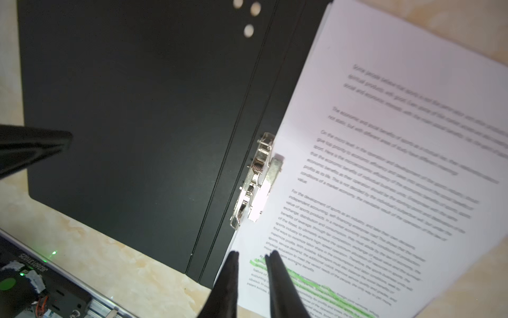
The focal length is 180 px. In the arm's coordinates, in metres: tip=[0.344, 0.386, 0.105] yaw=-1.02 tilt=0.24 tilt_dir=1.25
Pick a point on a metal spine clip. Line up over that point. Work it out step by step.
Metal spine clip: at (256, 182)
Going straight down, the gripper lands at: (264, 188)
Gap right in the picture ≈ -0.009 m
Gap up in the picture ≈ 0.005 m
Picture right, in the arm's axes = (cos(yaw), sin(yaw)) = (cos(-1.02), sin(-1.02)) = (0.523, -0.852)
Picture up, in the arm's axes = (-sin(yaw), cos(yaw)) = (0.852, 0.523)
Move = gap right × picture right + gap up × picture up = -0.009 × (0.523, -0.852) + 0.005 × (0.852, 0.523) = (0.000, 0.010) m
Goal = tip + move = (0.344, 0.386) + (0.000, 0.010) = (0.344, 0.396) m
Length of the move = √(0.000² + 0.010²) = 0.010 m
Lined up before the move (within 0.02 m)? 0.010 < 0.02, so yes
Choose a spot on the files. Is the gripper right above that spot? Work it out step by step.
Files: at (385, 164)
Going straight down, the gripper lands at: (264, 188)
Gap right in the picture ≈ 0.105 m
Gap up in the picture ≈ 0.027 m
Picture right, in the arm's axes = (cos(yaw), sin(yaw)) = (cos(-1.02), sin(-1.02)) = (0.523, -0.852)
Picture up, in the arm's axes = (-sin(yaw), cos(yaw)) = (0.852, 0.523)
Move = gap right × picture right + gap up × picture up = 0.105 × (0.523, -0.852) + 0.027 × (0.852, 0.523) = (0.078, -0.075) m
Goal = tip + move = (0.344, 0.386) + (0.078, -0.075) = (0.422, 0.311) m
Length of the move = √(0.078² + (-0.075)²) = 0.108 m
Lined up (within 0.02 m)? 0.108 ≥ 0.02, so no
